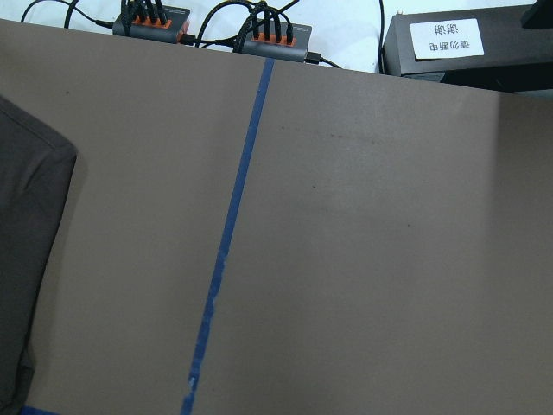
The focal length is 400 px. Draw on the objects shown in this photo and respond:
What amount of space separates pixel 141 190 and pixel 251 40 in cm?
25.5

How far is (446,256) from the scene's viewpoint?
0.385 metres

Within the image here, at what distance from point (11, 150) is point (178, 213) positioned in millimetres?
202

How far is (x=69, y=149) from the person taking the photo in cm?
42.9

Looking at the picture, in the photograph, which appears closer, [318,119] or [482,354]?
[482,354]

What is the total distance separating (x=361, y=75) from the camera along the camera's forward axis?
43.1cm

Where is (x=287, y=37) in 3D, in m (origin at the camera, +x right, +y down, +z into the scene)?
(0.013, -0.219, 0.520)

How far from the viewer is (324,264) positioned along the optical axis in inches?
15.30

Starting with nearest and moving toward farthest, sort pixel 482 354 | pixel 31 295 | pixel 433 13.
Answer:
pixel 482 354 → pixel 31 295 → pixel 433 13

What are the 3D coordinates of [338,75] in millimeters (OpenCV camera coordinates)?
(66, -141, 432)

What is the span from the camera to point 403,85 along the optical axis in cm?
42.6

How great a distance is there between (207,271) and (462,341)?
9.75 inches

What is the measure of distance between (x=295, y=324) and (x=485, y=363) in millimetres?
175

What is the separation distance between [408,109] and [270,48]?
0.209 metres

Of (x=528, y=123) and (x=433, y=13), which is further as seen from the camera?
(x=433, y=13)

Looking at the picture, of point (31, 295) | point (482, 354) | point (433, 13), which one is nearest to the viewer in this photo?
point (482, 354)

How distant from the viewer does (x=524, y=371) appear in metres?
0.358

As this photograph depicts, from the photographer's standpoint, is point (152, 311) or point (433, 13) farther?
point (433, 13)

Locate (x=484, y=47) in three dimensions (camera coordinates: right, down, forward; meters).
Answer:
(0.242, -0.185, 0.467)

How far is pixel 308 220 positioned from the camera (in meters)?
0.399

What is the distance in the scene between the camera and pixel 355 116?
16.57 inches

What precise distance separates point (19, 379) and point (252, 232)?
26.0cm

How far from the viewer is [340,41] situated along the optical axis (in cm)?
55.5
